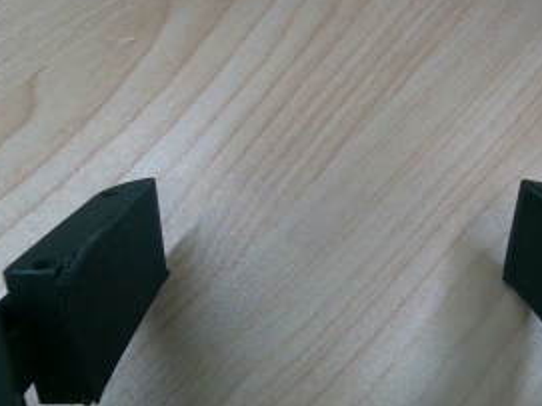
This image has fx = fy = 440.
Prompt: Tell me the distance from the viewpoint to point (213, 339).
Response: 97 millimetres

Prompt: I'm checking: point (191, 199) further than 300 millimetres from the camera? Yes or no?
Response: no

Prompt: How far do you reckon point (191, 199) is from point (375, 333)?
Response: 55 millimetres

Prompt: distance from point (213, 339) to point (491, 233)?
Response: 71 millimetres

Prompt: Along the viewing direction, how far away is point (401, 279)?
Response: 100 millimetres

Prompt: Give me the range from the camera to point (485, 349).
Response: 92 millimetres

